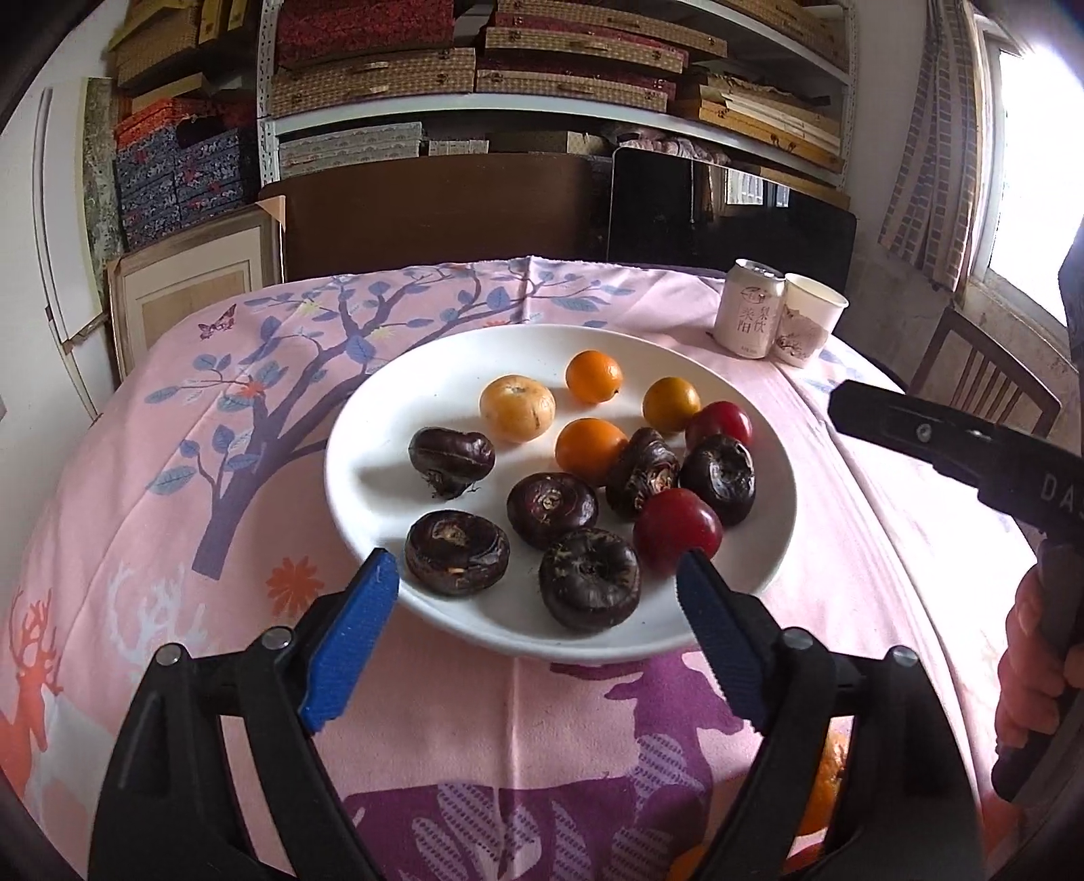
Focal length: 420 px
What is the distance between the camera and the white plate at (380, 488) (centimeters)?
about 20.4 cm
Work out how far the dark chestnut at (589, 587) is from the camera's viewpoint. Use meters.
about 0.149 m
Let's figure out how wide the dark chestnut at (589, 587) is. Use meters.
about 0.040 m
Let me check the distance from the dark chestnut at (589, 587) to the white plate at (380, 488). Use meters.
about 0.119 m
